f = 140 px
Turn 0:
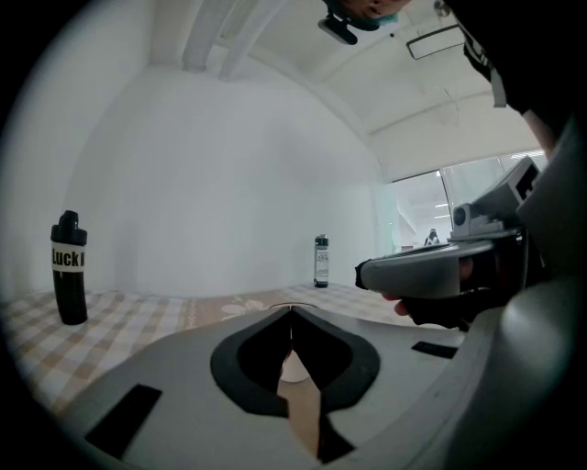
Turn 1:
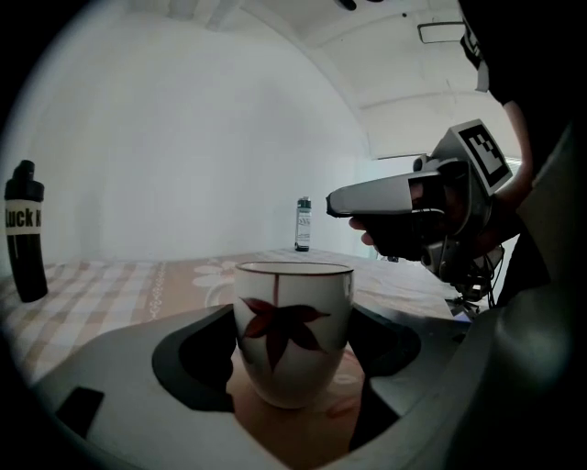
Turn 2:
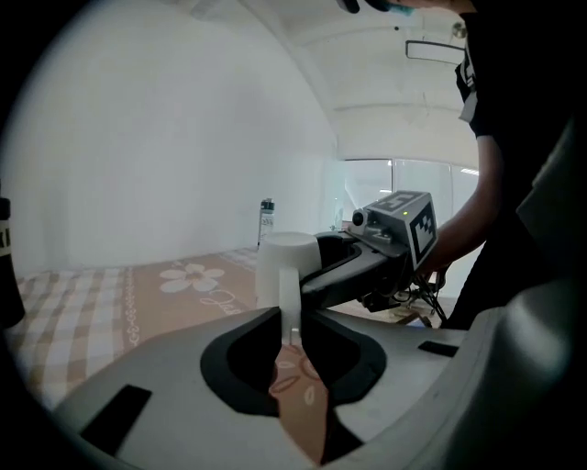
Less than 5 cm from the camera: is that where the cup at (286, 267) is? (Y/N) N.
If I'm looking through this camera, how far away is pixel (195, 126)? 37 cm.
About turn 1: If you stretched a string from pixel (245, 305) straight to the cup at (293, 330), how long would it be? 4 cm.
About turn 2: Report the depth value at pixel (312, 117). 113 cm.
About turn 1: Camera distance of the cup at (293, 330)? 7 cm.
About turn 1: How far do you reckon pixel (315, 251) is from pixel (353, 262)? 21 cm.
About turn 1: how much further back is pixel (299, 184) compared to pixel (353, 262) 27 cm.
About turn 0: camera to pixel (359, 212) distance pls 116 cm.
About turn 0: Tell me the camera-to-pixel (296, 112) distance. 83 cm.
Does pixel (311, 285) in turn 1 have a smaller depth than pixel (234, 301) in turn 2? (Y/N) Y.
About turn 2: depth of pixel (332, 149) 164 cm.
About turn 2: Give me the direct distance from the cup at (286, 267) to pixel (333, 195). 187 cm.
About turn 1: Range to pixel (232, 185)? 47 cm.
